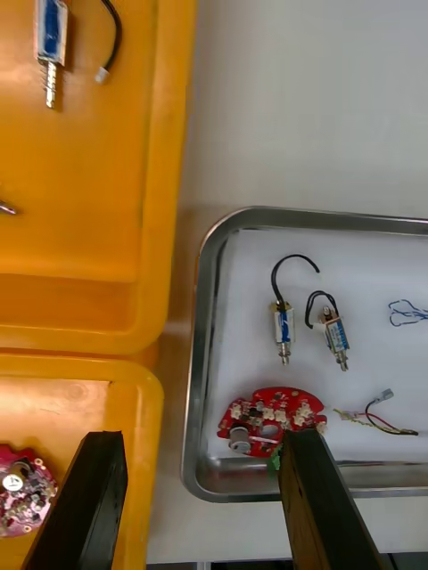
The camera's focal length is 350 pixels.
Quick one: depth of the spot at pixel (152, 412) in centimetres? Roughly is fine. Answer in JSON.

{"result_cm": 22}

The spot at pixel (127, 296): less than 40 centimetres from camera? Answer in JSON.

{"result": true}

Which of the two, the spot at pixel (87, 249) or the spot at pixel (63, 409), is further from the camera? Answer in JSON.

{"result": "spot at pixel (63, 409)"}

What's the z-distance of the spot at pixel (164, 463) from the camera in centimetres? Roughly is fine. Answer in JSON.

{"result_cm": 32}

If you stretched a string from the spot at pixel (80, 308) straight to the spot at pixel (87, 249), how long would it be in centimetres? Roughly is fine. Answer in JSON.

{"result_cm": 5}

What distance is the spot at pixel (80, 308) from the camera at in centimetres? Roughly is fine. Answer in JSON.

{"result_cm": 22}

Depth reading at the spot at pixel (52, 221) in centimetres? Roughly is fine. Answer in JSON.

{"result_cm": 24}

